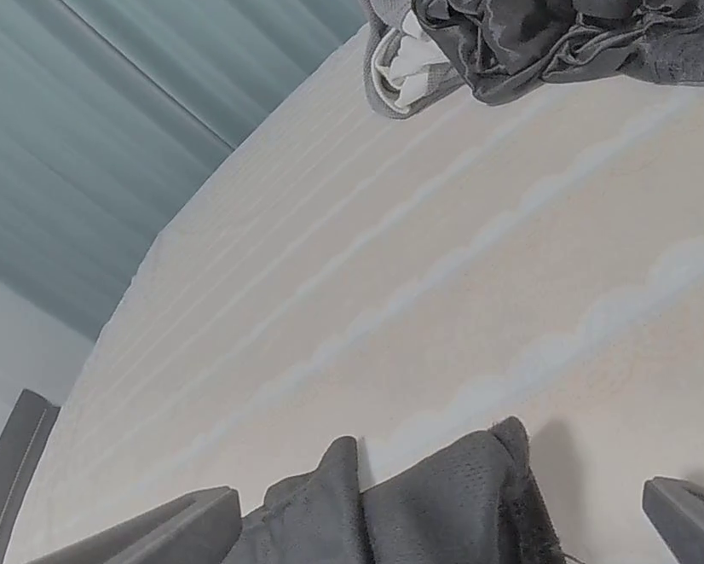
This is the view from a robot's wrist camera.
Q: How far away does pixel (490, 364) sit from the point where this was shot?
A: 6.3 in.
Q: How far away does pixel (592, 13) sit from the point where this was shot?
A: 7.6 in.
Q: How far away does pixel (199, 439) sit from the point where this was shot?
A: 12.6 in.
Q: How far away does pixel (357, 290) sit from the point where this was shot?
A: 10.5 in.
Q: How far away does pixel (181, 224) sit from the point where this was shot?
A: 47.3 in.
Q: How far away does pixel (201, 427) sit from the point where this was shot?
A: 12.9 in.
